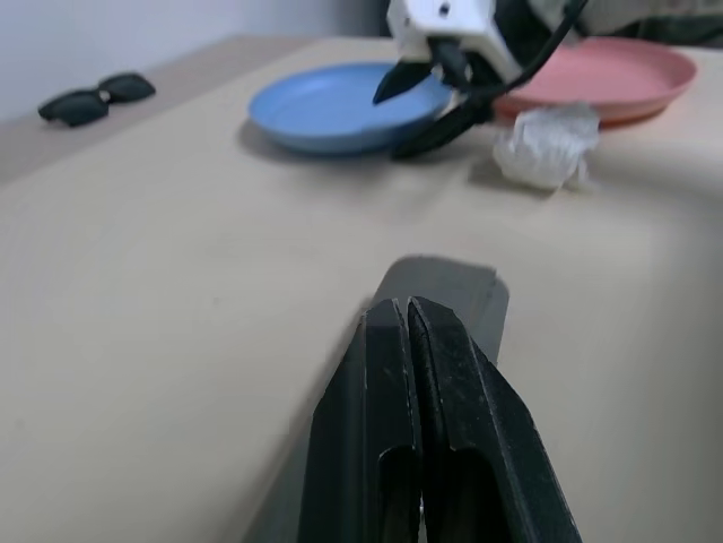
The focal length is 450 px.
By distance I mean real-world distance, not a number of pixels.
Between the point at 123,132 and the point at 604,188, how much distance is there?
457 mm

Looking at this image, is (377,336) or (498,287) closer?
(377,336)

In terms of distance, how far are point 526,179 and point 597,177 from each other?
2.13 inches

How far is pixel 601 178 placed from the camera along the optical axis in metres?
0.300

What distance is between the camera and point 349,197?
1.027 feet

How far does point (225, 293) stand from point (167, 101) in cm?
39.5

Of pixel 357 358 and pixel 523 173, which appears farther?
pixel 523 173

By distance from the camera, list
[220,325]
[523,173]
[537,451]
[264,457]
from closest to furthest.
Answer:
[537,451] < [264,457] < [220,325] < [523,173]

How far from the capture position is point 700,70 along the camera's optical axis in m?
0.427

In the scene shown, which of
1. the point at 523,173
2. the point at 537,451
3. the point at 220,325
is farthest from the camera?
the point at 523,173

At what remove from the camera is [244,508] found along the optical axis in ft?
0.513

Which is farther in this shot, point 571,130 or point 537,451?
point 571,130

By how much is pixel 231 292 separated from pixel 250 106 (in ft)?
0.757

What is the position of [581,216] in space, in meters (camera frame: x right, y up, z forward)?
(0.135, 0.035, 0.270)

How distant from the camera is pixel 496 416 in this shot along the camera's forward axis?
63 millimetres

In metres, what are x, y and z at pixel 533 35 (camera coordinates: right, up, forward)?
(0.109, 0.150, 0.277)

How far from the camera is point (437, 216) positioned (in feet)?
0.933

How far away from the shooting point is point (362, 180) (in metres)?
0.329

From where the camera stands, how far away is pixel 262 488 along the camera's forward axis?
16.1cm

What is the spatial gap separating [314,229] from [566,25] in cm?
19.2

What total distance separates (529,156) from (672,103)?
7.98 inches

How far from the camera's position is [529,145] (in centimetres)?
27.7

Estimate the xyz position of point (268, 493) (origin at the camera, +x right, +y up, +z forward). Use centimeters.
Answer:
(-3.3, -7.9, 16.0)
